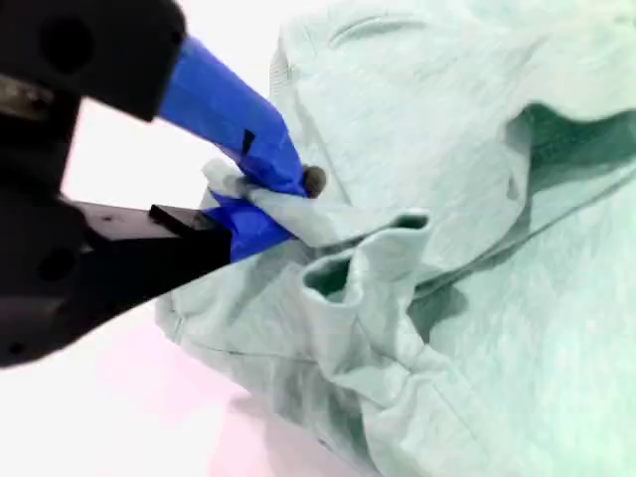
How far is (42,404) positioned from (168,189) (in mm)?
124

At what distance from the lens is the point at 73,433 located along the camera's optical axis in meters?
0.179

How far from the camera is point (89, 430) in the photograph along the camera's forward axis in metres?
0.172

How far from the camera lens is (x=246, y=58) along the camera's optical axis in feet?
0.587

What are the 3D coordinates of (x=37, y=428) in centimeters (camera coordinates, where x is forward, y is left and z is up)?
(19.7, 13.6, -9.8)

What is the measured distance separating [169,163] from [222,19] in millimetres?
76

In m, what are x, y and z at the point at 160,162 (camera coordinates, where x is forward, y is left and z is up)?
(0.198, 0.082, 0.034)

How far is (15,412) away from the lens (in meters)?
0.215

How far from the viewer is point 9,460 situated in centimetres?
20.5

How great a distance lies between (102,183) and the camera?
228mm

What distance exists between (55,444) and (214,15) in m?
0.218

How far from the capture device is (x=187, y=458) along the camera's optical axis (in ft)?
0.444

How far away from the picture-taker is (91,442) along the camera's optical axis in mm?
169

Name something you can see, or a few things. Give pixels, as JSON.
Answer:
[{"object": "tshirt", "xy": [477, 299]}]
